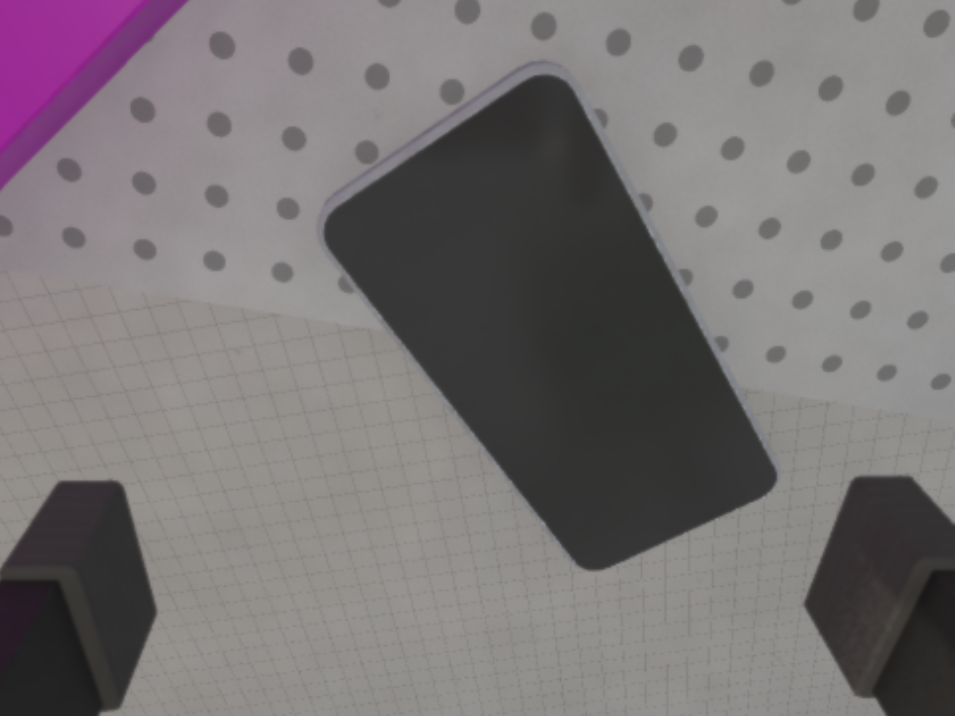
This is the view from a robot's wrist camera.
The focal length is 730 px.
side-to-side offset of the surface at x=797, y=351 from fingertips
Use m. No need to be exact. Tell me briefly.
=> From here, 0.10 m right.
After going 0.2 m forward, am I still short of the surface at x=293, y=317? Return a boolean.
=> False
Are you pointing at the surface at x=293, y=317 closely enough that the miss is under 0.02 m? Return a boolean.
=> False
depth of the phone at x=552, y=319
Use m. No need to be exact. Answer in a sentence.
=> It's 0.20 m away.
Are my finger tips less than 0.05 m off from the surface at x=394, y=368? Return a boolean.
=> False
In this wrist-cam shot, is the phone at x=552, y=319 on the left or the right side of the fingers? Answer in a sentence.
=> That's right.
